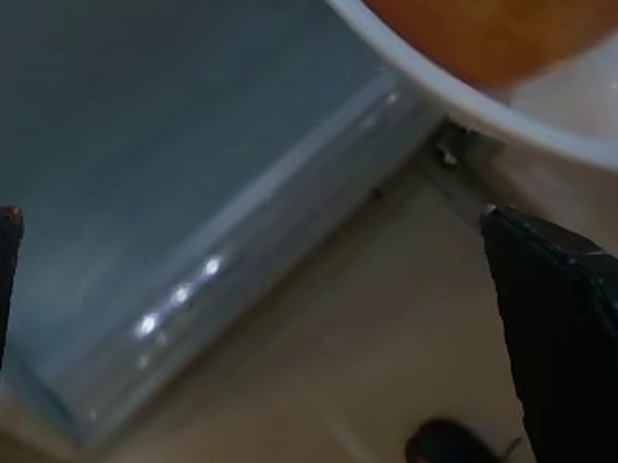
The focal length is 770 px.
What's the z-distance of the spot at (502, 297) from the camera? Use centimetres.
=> Roughly 10.8 centimetres from the viewpoint.
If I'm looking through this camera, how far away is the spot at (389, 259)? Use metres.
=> Roughly 0.805 metres from the viewpoint.
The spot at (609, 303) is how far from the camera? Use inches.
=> The camera is 3.2 inches from the spot at (609, 303).
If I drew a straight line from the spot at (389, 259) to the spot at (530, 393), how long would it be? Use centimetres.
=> Straight line: 70.9 centimetres.
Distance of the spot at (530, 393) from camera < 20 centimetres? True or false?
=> true
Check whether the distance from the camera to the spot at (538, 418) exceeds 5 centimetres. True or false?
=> true
